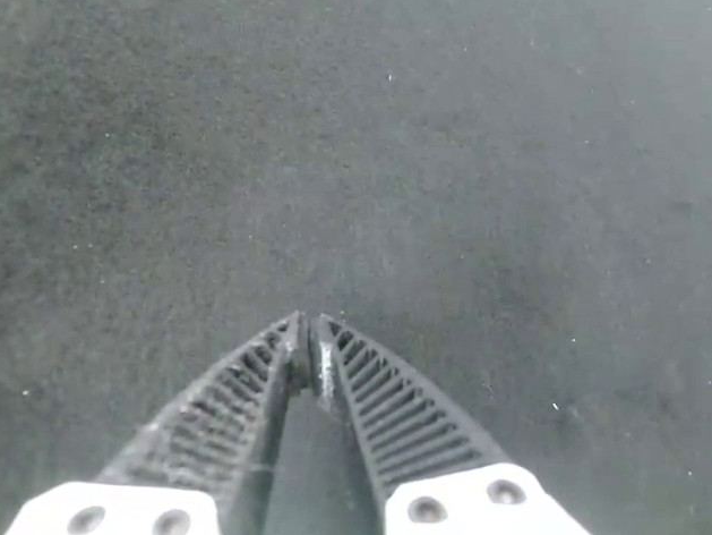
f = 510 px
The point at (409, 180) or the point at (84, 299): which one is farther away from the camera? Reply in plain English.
Of the pair the point at (409, 180) and the point at (84, 299), the one farther out is the point at (409, 180).
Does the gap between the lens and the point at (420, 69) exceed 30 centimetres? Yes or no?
No.
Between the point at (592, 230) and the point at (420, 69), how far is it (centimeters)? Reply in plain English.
A straight line from the point at (420, 69) to the point at (592, 230) would be 9.8 centimetres long.
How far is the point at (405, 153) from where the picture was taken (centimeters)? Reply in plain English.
The distance between the lens and the point at (405, 153) is 20.2 centimetres.
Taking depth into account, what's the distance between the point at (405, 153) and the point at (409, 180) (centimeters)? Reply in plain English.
Measured in 3D, the distance from the point at (405, 153) to the point at (409, 180) is 1.2 centimetres.
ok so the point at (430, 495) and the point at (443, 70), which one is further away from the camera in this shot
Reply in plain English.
From the camera's viewpoint, the farther of the point at (430, 495) and the point at (443, 70) is the point at (443, 70).
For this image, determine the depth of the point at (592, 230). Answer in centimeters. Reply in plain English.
The distance from the camera to the point at (592, 230) is 21.2 centimetres.
